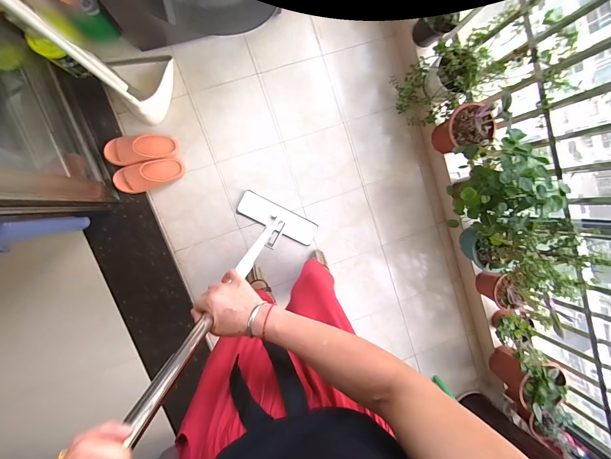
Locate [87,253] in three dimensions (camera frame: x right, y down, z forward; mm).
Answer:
(-873, 96, 1097)

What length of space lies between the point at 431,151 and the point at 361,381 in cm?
115.1

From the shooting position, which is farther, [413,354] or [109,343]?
[413,354]

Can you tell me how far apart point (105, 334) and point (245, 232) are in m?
0.714

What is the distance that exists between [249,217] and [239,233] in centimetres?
8.0

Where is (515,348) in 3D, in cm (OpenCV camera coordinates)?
(87.0, 49.4, 113.6)

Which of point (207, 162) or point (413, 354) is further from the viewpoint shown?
point (413, 354)

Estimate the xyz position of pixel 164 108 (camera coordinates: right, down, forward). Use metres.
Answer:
(-0.557, -0.478, 1.084)

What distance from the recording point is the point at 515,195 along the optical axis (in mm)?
942

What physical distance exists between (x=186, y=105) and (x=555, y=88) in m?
1.264

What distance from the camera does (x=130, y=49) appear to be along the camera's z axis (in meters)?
1.048

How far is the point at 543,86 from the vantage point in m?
0.829

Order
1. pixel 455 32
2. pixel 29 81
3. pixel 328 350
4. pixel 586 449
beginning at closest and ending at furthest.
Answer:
pixel 328 350 < pixel 29 81 < pixel 455 32 < pixel 586 449

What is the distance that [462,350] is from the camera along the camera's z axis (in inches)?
55.49

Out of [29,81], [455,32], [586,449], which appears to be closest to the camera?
[29,81]

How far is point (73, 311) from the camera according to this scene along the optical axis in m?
1.119

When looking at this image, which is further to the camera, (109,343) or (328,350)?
(109,343)

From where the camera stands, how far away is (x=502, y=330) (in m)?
1.115

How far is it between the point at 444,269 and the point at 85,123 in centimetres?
165.6

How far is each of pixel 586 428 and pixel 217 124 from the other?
80.75 inches

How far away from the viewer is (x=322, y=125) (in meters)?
1.183

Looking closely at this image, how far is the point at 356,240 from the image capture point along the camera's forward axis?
126.4 centimetres

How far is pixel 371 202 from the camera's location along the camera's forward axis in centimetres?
128.6
